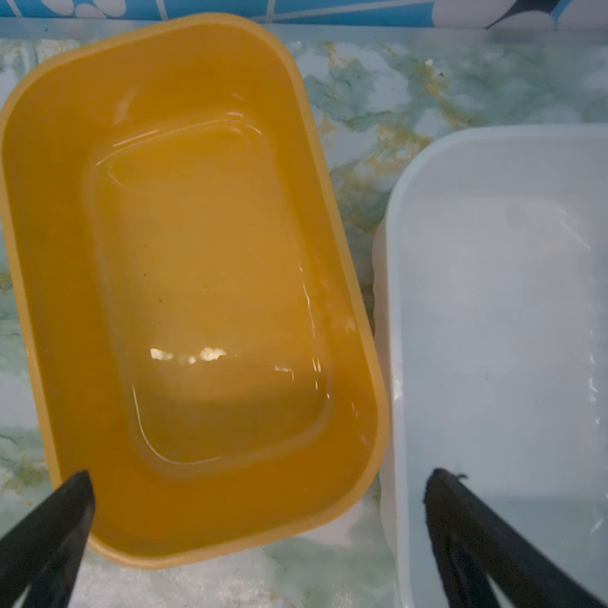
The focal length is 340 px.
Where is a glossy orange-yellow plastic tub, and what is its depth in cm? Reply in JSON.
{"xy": [209, 381], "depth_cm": 22.1}
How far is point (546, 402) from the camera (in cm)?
21.7
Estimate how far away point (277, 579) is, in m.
0.21
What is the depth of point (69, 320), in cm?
19.0
